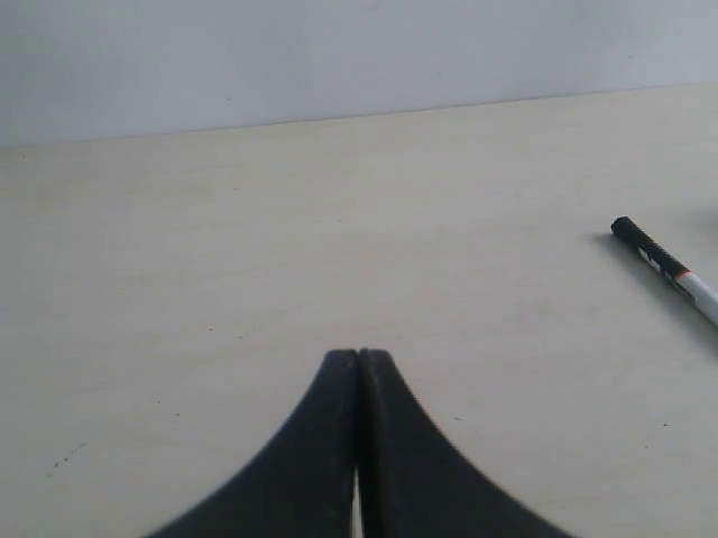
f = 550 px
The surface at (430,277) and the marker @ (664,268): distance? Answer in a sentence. The distance from the surface at (430,277) to the marker @ (664,268) is 6.5 in.
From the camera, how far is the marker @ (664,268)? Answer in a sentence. Relative to the camera, the marker @ (664,268) sits at a depth of 15.6 in.
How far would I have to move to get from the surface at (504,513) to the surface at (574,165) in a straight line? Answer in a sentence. The distance separating the surface at (504,513) and the surface at (574,165) is roughly 20.9 in.
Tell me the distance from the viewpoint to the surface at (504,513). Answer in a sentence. In this image, the depth of the surface at (504,513) is roughly 2.5 in.
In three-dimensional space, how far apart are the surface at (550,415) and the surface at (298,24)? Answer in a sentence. The surface at (550,415) and the surface at (298,24) are 18.5 in apart.
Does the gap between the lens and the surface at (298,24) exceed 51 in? No.
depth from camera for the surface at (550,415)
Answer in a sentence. The range from the camera to the surface at (550,415) is 12.2 in.
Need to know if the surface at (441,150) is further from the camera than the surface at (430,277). Yes.
